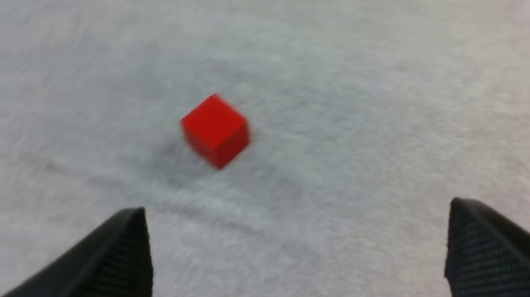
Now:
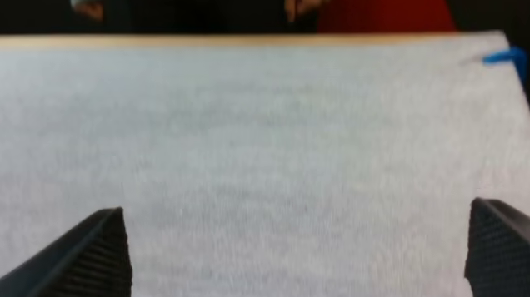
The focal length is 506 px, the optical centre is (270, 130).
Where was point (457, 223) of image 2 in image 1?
[462, 141]
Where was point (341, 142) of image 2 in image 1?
[352, 26]
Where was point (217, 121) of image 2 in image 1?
out of view
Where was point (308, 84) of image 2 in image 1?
out of view
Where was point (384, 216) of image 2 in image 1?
[386, 123]
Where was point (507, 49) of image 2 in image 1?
out of view
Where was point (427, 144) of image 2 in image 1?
[446, 42]
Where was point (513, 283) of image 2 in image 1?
on the gripper
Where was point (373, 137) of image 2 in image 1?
[389, 25]
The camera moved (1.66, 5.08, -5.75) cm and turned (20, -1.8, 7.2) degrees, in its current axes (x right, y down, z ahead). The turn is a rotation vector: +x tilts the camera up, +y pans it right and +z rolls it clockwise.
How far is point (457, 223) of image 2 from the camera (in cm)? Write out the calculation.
Same point in image 1: (462, 141)
Lens distortion: small
With the camera's turn undone = (462, 141) rotated by (-20, 1.8, -7.2) degrees = (505, 299)
Disparity in y = 299 - 223 = 76 px
Pixels from centre = 299 - 130 = 169 px
Depth = (focal length · move down - pixels from centre · move ahead) / disparity = (506 · 5.08 - 169 · (-5.75)) / 76 = (2570.48 - (-971.75)) / 76 = 3542.23 / 76 = 46.6 cm
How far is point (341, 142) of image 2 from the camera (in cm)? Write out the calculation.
Same point in image 1: (352, 26)
Lens distortion: small
With the camera's turn undone = (352, 26) rotated by (-20, 1.8, -7.2) degrees = (365, 194)
Disparity in y = 194 - 142 = 52 px
Pixels from centre = 194 - 130 = 64 px
Depth = (focal length · move down - pixels from centre · move ahead) / disparity = (506 · 5.08 - 64 · (-5.75)) / 52 = (2570.48 - (-368)) / 52 = 2938.48 / 52 = 56.5 cm
